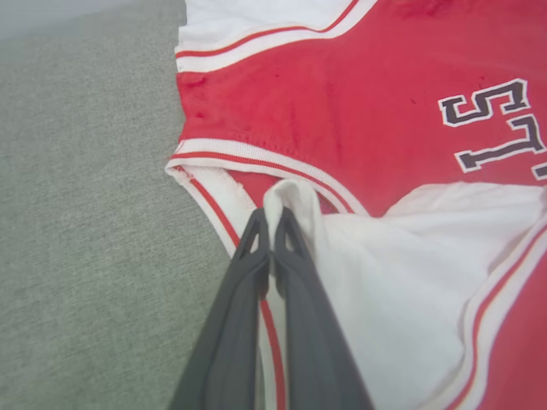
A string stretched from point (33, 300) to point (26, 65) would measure 0.180 meters.
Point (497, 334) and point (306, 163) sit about 0.116 meters from each other.
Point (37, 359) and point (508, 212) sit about 0.225 meters from each other.
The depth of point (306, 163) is 0.151 meters.
